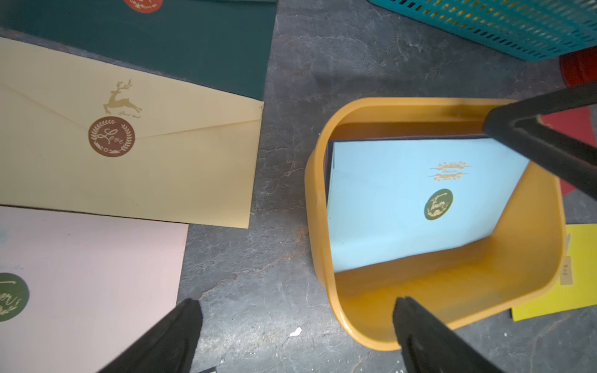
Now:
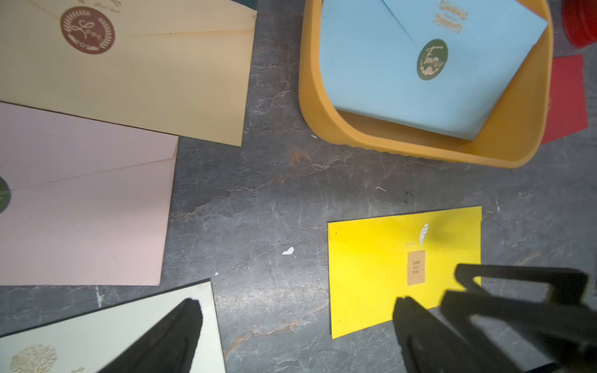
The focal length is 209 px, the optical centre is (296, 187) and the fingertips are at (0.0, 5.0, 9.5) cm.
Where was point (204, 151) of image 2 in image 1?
[212, 236]
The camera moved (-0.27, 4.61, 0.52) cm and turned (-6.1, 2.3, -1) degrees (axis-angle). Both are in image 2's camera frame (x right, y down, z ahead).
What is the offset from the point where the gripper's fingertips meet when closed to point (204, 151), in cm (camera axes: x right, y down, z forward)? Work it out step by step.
Match in image 1: (212, 236)
Lens distortion: small, but non-square pixels can throw off triangulation
Depth by eye: about 17.0 cm
Right of the camera: about -7.5 cm
Down from the camera: about -2.7 cm
Offset = (right, down, depth) - fingertips = (-7.5, -2.7, 17.0) - (0.0, 5.0, 9.5) = (-7.5, -7.7, 7.5) cm
Is that point where the fingertips would close? no
